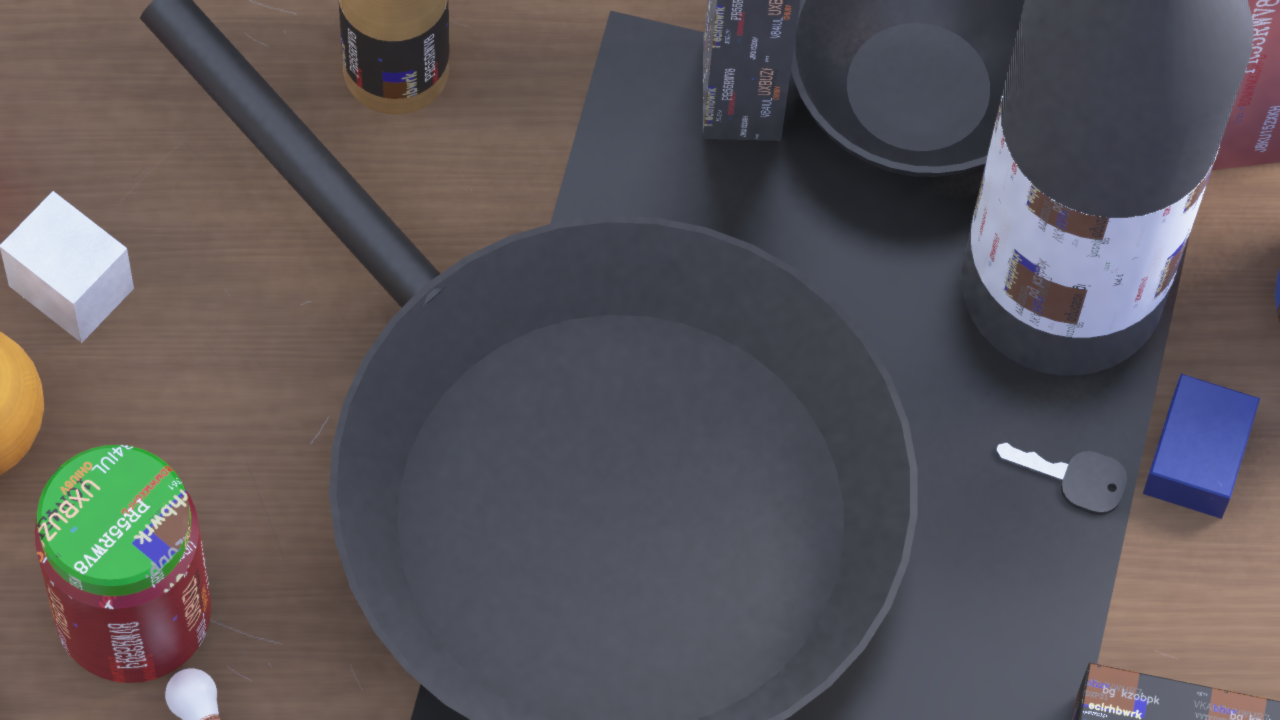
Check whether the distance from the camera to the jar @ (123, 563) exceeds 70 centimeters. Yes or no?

Yes

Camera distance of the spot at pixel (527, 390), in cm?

~185 centimeters

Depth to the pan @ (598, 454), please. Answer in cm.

~184 centimeters

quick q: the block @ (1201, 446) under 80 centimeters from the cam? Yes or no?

No

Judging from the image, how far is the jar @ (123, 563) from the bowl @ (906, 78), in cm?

~43 centimeters

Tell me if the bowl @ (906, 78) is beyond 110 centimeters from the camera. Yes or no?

Yes

